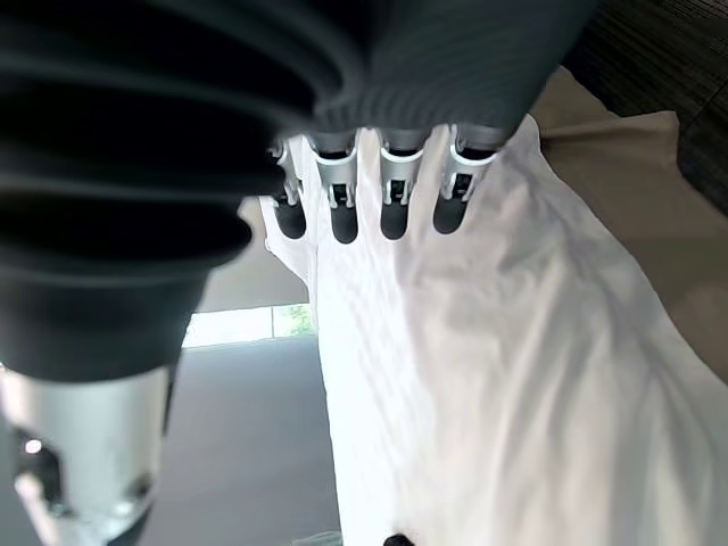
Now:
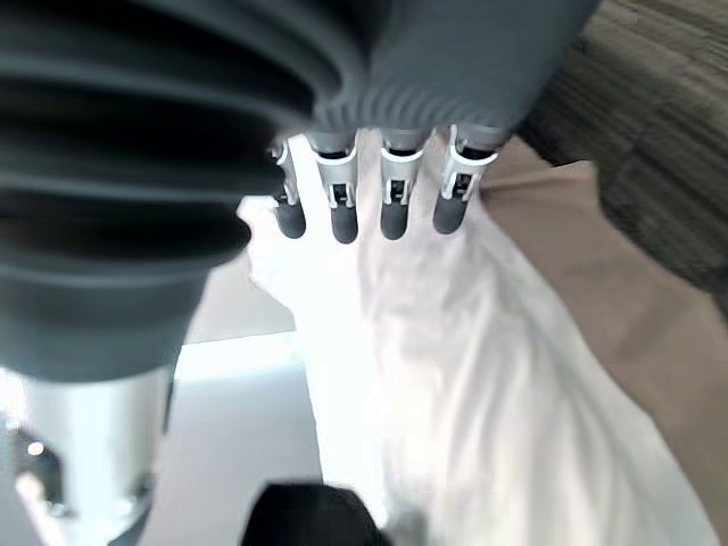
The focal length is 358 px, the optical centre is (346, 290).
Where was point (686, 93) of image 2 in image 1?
out of view
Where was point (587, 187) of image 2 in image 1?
[668, 140]
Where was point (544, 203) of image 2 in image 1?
[615, 158]
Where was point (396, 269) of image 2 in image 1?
hidden
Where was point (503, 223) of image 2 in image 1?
[568, 178]
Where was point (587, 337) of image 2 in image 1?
[671, 311]
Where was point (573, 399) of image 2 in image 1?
[664, 382]
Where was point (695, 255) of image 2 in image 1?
out of view
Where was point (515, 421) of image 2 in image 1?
[595, 404]
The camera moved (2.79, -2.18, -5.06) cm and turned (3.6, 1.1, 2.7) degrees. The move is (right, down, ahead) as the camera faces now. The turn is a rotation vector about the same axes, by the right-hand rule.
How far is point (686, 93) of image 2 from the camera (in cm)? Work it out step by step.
In image 1: out of view, so can't triangulate
Depth by eye ~ 48.8 cm
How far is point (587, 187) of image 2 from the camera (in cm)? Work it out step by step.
In image 1: (668, 140)
Lens distortion: small
Corrected for the turn = (668, 140) rotated by (-3.6, -1.1, -2.7) degrees = (642, 154)
Parallax in x = 642 - 587 = 55 px
Pixels from centre = 642 - 346 = 296 px
Depth = (focal length * move right - pixels from centre * move ahead) / parallax = (358 * 2.79 - 296 * (-5.06)) / 55 = (998.82 - (-1497.76)) / 55 = 2496.58 / 55 = 45.4 cm
